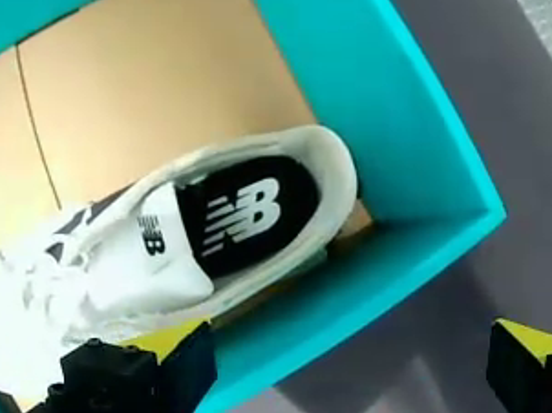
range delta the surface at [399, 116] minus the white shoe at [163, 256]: 3 centimetres.
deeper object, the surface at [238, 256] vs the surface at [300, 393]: The surface at [300, 393].
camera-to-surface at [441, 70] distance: 33 centimetres.
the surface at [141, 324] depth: 17 centimetres.
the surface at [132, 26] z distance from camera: 28 centimetres.
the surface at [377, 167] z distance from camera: 24 centimetres.
